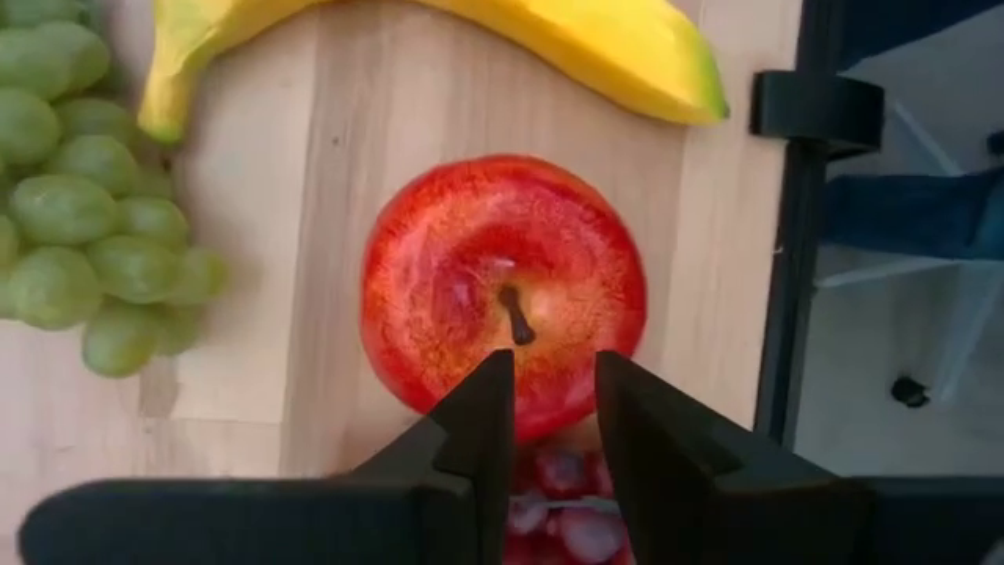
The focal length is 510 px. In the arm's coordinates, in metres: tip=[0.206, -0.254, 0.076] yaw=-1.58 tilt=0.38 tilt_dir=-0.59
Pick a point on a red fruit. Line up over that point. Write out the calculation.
Red fruit: pixel (559, 465)
Where the gripper would land: (529, 360)
Gap right in the image ≈ 0.017 m
Gap up in the image ≈ -0.040 m
Image right, in the arm's axes = (cos(yaw), sin(yaw)) = (cos(-1.58), sin(-1.58)) = (-0.009, -1.000)
Image up, in the arm's axes = (-sin(yaw), cos(yaw)) = (1.000, -0.009)
Move = gap right · image right + gap up · image up = 0.017 · (-0.009, -1.000) + (-0.040) · (1.000, -0.009) = (-0.040, -0.017) m
Goal = tip + move = (0.206, -0.254) + (-0.040, -0.017) = (0.166, -0.271) m
Length of the move = √((-0.040)² + (-0.017)²) = 0.043 m
Lined up already (within 0.02 m)? 0.043 ≥ 0.02, so no
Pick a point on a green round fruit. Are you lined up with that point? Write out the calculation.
Green round fruit: pixel (65, 211)
Where the gripper would land: (529, 360)
Gap right in the image ≈ -0.112 m
Gap up in the image ≈ 0.037 m
Image right, in the arm's axes = (cos(yaw), sin(yaw)) = (cos(-1.58), sin(-1.58)) = (-0.009, -1.000)
Image up, in the arm's axes = (-sin(yaw), cos(yaw)) = (1.000, -0.009)
Move = gap right · image right + gap up · image up = -0.112 · (-0.009, -1.000) + 0.037 · (1.000, -0.009) = (0.038, 0.112) m
Goal = tip + move = (0.206, -0.254) + (0.038, 0.112) = (0.244, -0.142) m
Length of the move = √(0.038² + 0.112²) = 0.118 m
Lined up (within 0.02 m)? 0.118 ≥ 0.02, so no
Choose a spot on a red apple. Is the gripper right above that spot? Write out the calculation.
Red apple: pixel (504, 261)
Where the gripper would land: (529, 360)
Gap right in the image ≈ -0.006 m
Gap up in the image ≈ 0.025 m
Image right, in the arm's axes = (cos(yaw), sin(yaw)) = (cos(-1.58), sin(-1.58)) = (-0.009, -1.000)
Image up, in the arm's axes = (-sin(yaw), cos(yaw)) = (1.000, -0.009)
Move = gap right · image right + gap up · image up = -0.006 · (-0.009, -1.000) + 0.025 · (1.000, -0.009) = (0.025, 0.006) m
Goal = tip + move = (0.206, -0.254) + (0.025, 0.006) = (0.231, -0.248) m
Length of the move = √(0.025² + 0.006²) = 0.026 m
Lined up (within 0.02 m)? 0.026 ≥ 0.02, so no
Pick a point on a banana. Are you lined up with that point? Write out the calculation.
Banana: pixel (625, 44)
Where the gripper would land: (529, 360)
Gap right in the image ≈ 0.039 m
Gap up in the image ≈ 0.095 m
Image right, in the arm's axes = (cos(yaw), sin(yaw)) = (cos(-1.58), sin(-1.58)) = (-0.009, -1.000)
Image up, in the arm's axes = (-sin(yaw), cos(yaw)) = (1.000, -0.009)
Move = gap right · image right + gap up · image up = 0.039 · (-0.009, -1.000) + 0.095 · (1.000, -0.009) = (0.095, -0.040) m
Goal = tip + move = (0.206, -0.254) + (0.095, -0.040) = (0.301, -0.294) m
Length of the move = √(0.095² + (-0.040)²) = 0.103 m
Lined up (within 0.02 m)? 0.103 ≥ 0.02, so no
